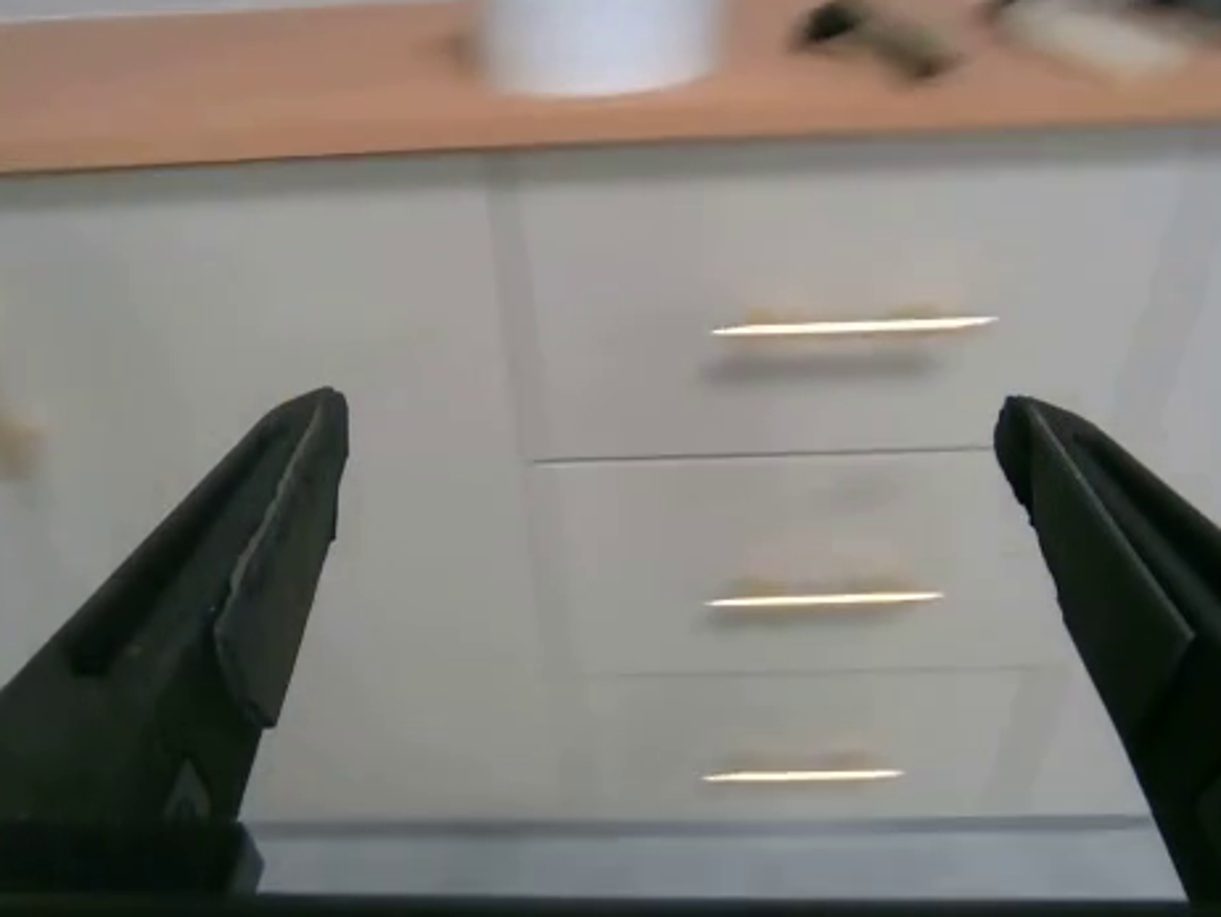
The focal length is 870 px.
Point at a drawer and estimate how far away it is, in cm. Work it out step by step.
Location: (691, 241)
Edges: (535, 306), (1151, 287)
Apparent size = √((1151 − 535)² + (306 − 287)²) = 616 px
True size ≈ 38.3 cm
Distance from the camera = focal length × true size ÷ apparent size = 870 × 38.3 ÷ 616 = 54.1 cm
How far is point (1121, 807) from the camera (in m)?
0.892
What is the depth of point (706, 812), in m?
0.881
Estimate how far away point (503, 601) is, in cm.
69.7
